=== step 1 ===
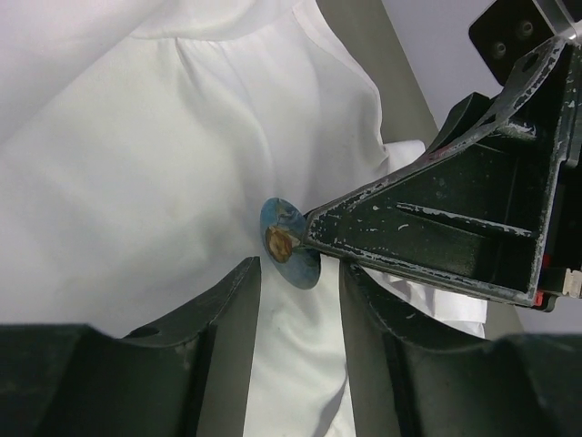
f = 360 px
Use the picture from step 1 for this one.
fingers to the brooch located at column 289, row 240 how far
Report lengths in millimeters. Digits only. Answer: 11
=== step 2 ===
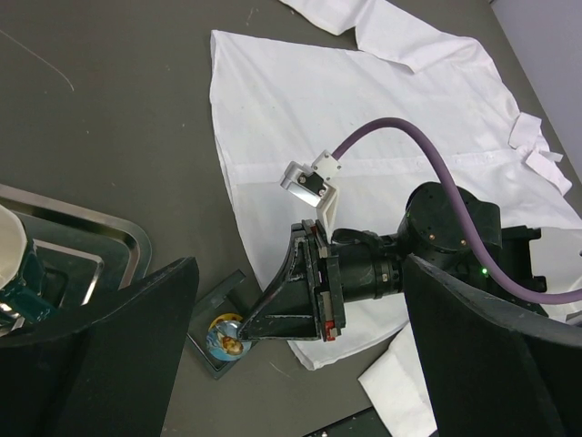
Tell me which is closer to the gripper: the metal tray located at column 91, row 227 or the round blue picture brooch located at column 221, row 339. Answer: round blue picture brooch
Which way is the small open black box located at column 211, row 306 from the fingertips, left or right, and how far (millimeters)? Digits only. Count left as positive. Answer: 85
